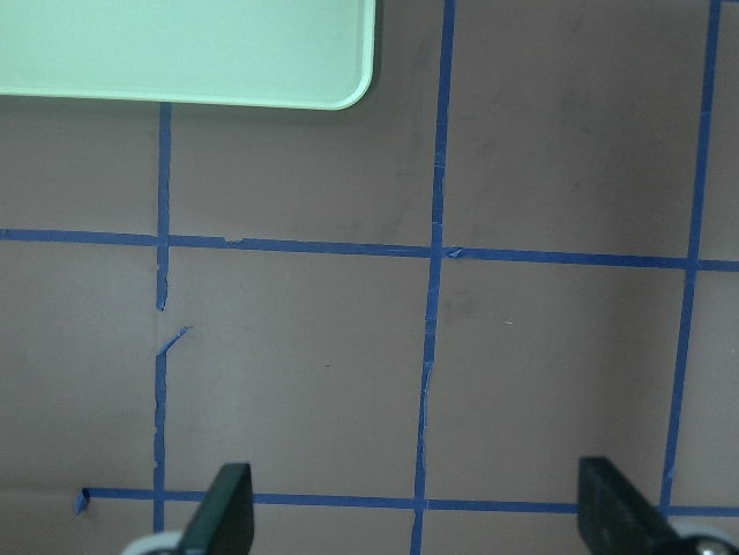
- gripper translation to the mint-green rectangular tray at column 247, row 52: 12.1cm left, then 21.9cm up, then 32.0cm forward
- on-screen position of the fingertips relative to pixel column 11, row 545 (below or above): above
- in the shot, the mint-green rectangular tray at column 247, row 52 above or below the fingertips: above
